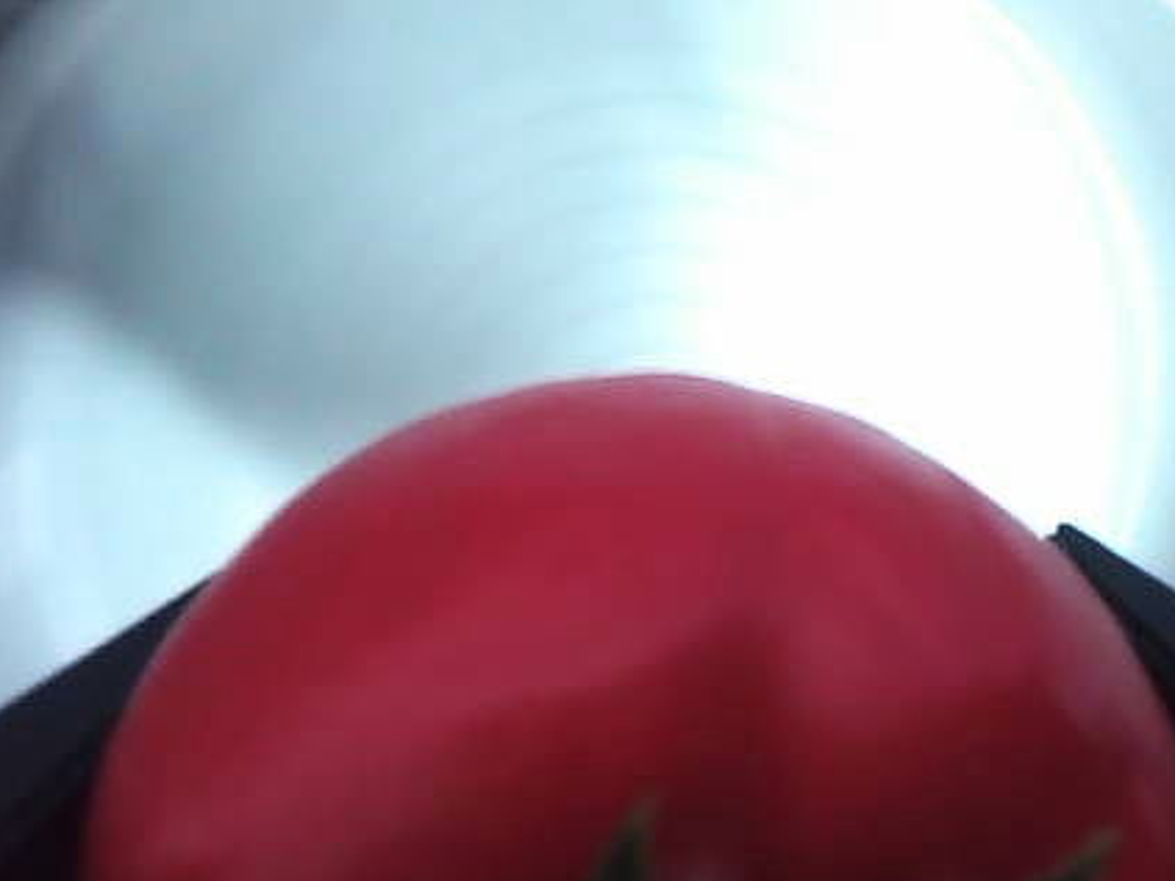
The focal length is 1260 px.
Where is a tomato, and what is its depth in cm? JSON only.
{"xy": [584, 598], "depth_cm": 6.9}
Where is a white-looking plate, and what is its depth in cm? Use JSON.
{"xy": [573, 56], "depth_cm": 16.8}
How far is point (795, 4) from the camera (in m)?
0.171
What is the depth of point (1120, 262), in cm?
18.5
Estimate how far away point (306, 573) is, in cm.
7.4
